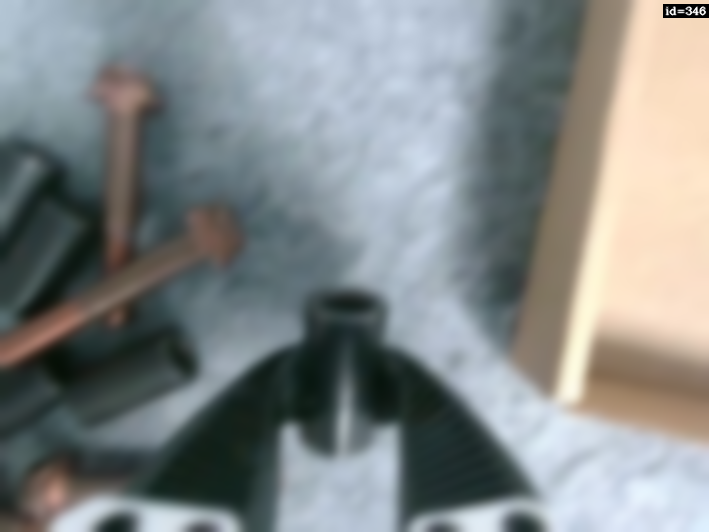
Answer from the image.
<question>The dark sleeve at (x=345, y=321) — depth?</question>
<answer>107 millimetres</answer>
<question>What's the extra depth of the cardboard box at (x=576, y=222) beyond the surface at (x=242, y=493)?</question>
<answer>34 millimetres</answer>
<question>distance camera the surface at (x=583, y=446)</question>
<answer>149 millimetres</answer>
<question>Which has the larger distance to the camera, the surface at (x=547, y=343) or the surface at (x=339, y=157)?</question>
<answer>the surface at (x=339, y=157)</answer>
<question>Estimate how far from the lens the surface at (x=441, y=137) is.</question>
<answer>147 millimetres</answer>
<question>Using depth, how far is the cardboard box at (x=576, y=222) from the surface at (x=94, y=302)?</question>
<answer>127 millimetres</answer>
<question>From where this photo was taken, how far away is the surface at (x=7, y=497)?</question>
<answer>157 millimetres</answer>
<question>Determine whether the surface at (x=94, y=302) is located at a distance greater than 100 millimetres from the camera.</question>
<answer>yes</answer>
